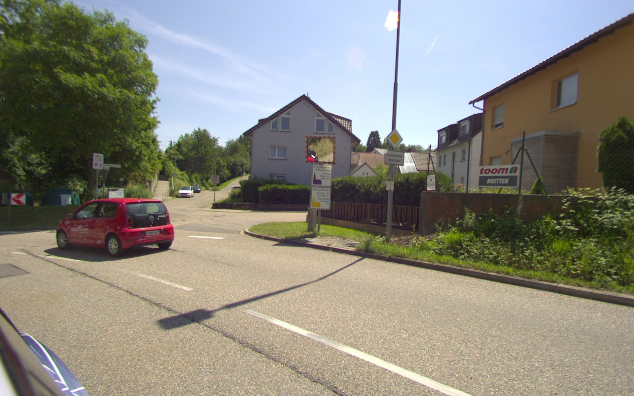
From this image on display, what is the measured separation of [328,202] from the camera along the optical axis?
36.7 feet

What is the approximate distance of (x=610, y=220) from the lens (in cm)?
596

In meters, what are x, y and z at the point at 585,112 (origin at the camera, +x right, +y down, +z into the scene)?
(10.06, -3.04, 12.11)

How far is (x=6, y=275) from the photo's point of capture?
266 inches

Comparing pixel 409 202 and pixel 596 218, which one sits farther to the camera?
pixel 409 202

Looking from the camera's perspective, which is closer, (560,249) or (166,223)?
(560,249)

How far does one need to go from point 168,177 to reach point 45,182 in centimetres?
4625

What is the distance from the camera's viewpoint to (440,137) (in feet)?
130

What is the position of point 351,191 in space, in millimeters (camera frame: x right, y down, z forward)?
(1652, -233, 13882)

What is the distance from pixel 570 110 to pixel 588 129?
1.28 m

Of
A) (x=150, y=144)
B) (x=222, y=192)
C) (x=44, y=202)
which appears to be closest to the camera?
(x=44, y=202)

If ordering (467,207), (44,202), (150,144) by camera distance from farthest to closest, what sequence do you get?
(150,144) → (44,202) → (467,207)

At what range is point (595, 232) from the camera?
611 centimetres

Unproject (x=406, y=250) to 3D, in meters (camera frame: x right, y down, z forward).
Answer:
(2.06, 1.13, 7.18)

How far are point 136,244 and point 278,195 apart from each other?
20819 mm

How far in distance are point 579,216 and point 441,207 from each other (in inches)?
120

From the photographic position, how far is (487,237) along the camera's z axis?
730cm

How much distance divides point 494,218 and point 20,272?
10329 millimetres

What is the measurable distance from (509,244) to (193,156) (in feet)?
258

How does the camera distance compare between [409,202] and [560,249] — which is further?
[409,202]

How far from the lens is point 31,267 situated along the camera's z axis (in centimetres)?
749

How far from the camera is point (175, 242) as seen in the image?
855 cm

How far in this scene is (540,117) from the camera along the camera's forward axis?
14.4 meters
